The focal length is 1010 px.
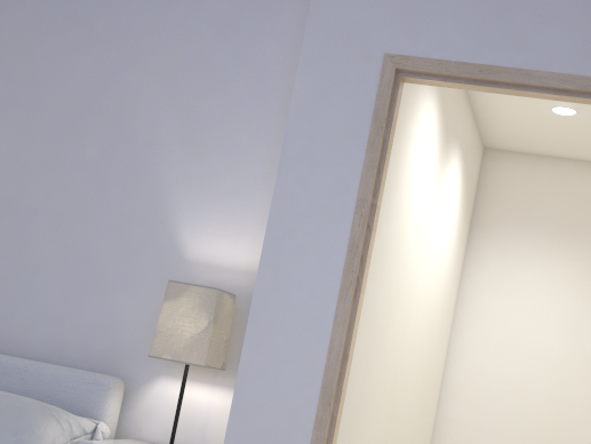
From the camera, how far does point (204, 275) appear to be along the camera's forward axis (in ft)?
12.4

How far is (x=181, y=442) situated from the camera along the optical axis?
3.69 meters

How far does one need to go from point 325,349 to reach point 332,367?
0.06m

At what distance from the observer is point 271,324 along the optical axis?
11.1 feet

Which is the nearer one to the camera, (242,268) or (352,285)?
(352,285)

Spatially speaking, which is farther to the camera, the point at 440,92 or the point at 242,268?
the point at 440,92

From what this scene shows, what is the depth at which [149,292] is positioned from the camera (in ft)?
12.6

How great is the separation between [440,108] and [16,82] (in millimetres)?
1776

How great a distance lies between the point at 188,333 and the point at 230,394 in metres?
0.34

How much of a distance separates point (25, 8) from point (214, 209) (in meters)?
1.18

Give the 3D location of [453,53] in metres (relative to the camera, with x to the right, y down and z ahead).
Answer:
(0.53, -0.56, 3.38)

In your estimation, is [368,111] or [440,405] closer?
[368,111]

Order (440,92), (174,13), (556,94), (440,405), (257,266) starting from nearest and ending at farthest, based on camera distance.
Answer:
(556,94)
(257,266)
(174,13)
(440,92)
(440,405)

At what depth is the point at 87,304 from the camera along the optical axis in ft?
12.8

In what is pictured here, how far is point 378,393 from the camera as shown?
4.10 meters

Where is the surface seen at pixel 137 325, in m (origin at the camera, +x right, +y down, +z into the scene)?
(-0.59, 0.39, 3.82)

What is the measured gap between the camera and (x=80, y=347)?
3.86 meters

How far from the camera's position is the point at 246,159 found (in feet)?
12.6

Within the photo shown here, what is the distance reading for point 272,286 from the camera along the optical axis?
3392 millimetres

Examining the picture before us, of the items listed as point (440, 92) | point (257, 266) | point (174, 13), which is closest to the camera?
point (257, 266)

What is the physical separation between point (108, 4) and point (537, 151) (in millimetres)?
2889

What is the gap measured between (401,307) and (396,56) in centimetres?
127

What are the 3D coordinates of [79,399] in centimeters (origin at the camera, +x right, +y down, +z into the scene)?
(-77, 64, 364)
